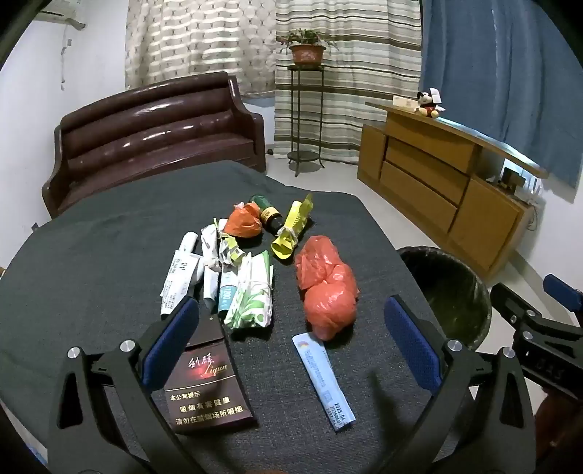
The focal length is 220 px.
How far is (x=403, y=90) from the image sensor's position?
1505 mm

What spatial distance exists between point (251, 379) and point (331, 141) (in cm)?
215.7

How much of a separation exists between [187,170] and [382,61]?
1.903 m

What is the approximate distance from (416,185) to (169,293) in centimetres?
138.9

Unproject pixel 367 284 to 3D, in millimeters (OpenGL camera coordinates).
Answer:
(73, -47, -212)

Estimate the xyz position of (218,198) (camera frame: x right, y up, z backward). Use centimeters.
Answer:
(-11.8, 5.9, -33.9)

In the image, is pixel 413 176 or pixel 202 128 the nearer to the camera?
pixel 413 176

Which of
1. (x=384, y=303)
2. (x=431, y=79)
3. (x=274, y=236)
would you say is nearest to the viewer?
(x=384, y=303)

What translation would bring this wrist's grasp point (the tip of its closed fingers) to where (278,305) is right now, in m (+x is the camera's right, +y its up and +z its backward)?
(-0.013, -0.027, -0.068)

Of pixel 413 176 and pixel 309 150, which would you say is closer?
pixel 413 176

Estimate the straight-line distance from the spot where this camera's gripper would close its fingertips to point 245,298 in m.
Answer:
0.061

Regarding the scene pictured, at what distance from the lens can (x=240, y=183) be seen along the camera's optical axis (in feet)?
1.472

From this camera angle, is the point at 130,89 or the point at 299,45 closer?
the point at 299,45

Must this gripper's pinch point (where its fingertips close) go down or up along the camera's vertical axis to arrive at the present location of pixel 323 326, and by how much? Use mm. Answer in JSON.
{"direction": "down", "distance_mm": 30}

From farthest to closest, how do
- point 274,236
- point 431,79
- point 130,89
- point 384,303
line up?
point 130,89, point 431,79, point 274,236, point 384,303

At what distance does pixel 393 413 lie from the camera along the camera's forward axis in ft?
0.368

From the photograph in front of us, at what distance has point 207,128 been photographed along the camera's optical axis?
5.806 feet

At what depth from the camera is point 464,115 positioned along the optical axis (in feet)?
3.508

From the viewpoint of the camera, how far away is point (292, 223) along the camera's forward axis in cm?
26.2

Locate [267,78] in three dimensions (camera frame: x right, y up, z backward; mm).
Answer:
(-253, 1586, -1850)

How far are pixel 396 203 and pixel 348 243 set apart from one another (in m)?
1.366

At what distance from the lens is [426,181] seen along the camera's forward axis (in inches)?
43.74

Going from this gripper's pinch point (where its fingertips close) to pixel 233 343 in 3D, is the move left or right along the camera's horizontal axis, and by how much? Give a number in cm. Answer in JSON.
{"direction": "left", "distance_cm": 4.9}

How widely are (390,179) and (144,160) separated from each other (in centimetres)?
184.0

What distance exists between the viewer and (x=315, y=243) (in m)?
0.207

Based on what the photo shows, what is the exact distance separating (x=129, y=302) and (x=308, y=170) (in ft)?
6.303

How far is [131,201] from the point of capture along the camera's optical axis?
14.90 inches
